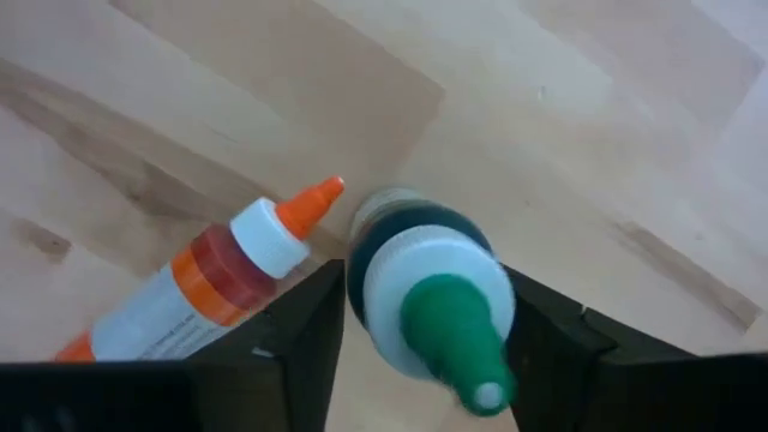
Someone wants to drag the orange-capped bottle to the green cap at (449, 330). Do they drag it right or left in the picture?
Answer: right
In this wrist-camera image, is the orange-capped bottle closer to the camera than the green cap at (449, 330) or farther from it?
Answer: farther
